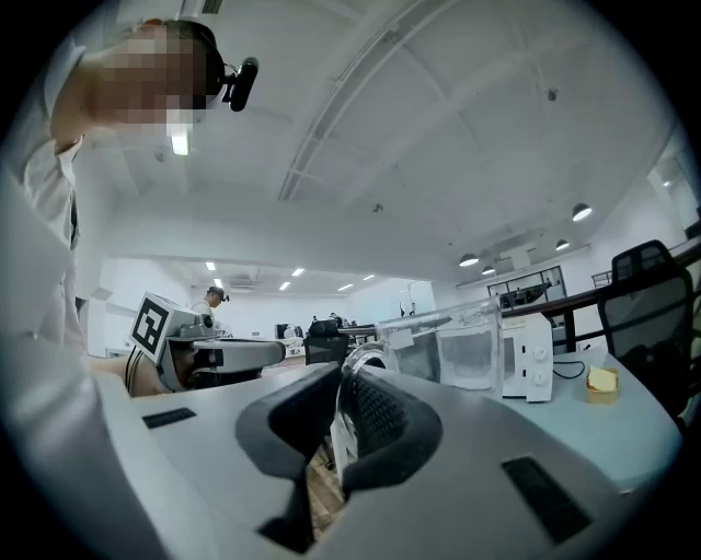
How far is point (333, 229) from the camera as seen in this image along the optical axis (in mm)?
3154

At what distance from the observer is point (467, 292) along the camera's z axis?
6.295m

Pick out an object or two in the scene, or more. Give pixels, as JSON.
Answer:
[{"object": "cup", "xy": [444, 340]}]

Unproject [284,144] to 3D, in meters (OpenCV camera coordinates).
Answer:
(-0.878, -1.808, 1.748)

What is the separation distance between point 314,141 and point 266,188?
45.98 inches

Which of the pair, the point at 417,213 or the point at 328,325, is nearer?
the point at 328,325

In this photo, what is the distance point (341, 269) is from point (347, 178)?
1.669 metres

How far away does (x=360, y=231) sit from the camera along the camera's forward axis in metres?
3.476

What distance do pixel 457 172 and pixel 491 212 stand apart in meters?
1.934

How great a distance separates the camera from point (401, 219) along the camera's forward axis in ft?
12.470

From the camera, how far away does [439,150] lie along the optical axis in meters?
2.100

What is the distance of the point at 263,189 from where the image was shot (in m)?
2.386

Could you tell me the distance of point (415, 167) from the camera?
2.460 m

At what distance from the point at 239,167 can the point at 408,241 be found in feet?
13.160

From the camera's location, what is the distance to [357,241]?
3.419 m

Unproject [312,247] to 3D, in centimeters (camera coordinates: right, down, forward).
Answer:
(-68.2, -59.8, 292.7)

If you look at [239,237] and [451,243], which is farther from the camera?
[451,243]

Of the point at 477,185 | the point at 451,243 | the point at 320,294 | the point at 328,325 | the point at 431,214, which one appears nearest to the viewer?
the point at 328,325
